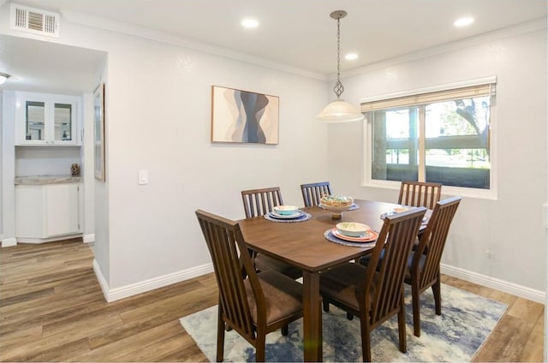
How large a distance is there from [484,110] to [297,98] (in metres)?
2.10

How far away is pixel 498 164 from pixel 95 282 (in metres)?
4.12

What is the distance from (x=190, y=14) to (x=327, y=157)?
8.74 feet

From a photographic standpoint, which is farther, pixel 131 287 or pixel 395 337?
pixel 131 287

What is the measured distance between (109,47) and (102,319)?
2.25 metres

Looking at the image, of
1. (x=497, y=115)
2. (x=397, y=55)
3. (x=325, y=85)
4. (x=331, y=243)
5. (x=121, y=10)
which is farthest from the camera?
(x=325, y=85)

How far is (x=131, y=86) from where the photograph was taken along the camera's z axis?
2.68 metres

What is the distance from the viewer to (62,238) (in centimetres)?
459

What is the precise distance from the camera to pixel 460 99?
3.10m

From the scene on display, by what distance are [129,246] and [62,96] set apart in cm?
319

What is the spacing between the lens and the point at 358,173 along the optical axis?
4.07 metres

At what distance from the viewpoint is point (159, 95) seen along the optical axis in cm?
284

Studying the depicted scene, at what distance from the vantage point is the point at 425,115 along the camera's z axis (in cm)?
346

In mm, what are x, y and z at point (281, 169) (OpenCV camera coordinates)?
(95, -161, 3891)

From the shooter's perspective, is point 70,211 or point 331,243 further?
point 70,211

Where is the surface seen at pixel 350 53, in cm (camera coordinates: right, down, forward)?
(87, -146, 341)

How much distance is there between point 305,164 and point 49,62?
304cm

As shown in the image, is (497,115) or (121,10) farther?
(497,115)

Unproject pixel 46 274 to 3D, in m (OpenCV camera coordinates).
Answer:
(-2.47, 1.01, 3.25)

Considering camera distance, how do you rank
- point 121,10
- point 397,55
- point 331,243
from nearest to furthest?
1. point 331,243
2. point 121,10
3. point 397,55

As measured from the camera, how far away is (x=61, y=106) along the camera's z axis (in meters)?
4.57

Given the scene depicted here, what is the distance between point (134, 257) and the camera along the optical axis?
2791 millimetres

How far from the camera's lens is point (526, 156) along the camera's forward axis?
2.67 m
